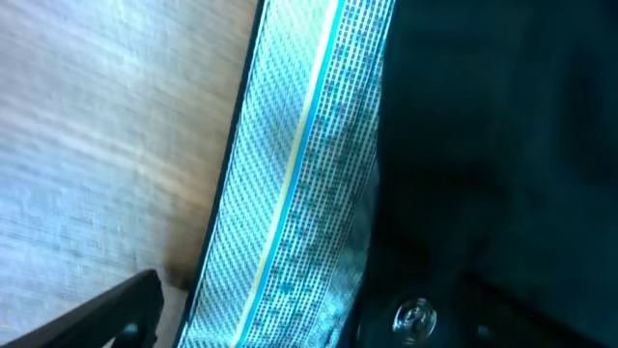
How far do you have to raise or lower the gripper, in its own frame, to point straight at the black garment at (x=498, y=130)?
Up 3.9 centimetres.
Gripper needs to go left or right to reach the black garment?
Right.
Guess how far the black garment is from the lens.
10.5 centimetres.
